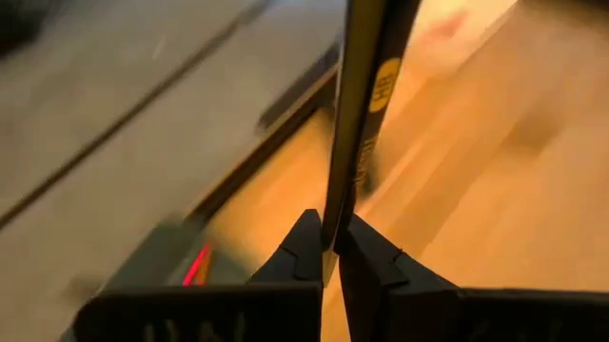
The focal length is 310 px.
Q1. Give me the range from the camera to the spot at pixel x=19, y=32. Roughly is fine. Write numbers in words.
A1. two hundred fourteen centimetres

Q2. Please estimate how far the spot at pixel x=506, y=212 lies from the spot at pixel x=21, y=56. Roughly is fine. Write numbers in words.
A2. two hundred eighty-three centimetres

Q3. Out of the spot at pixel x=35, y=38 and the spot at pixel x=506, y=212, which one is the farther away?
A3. the spot at pixel x=35, y=38

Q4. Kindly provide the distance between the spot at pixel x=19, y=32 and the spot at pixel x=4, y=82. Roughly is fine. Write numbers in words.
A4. forty-six centimetres

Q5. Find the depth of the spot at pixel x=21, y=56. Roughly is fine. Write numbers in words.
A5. two hundred three centimetres

